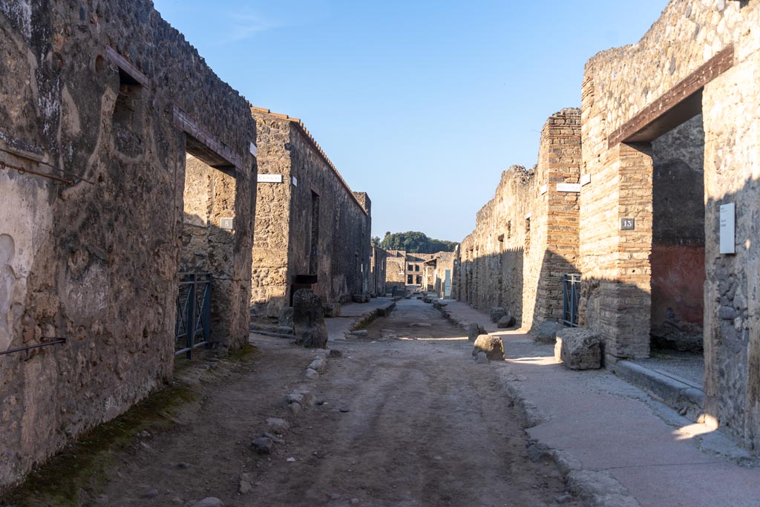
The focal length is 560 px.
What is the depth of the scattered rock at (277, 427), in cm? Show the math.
Edges: (266, 423), (289, 427)
Actual size ≈ 20.1 cm
Apparent size = sqrt((289 - 266)^2 + (427 - 423)^2) = 23 px
Distance from the camera = focal length * actual size / apparent size = 560 * 20.1 / 23 = 489.4 cm
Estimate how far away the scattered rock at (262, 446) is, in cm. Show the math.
Edges: (250, 445), (274, 445)
Actual size ≈ 18.0 cm
Apparent size = 274 - 250 = 24 px
Distance from the camera = focal length * actual size / apparent size = 560 * 18.0 / 24 = 420.0 cm
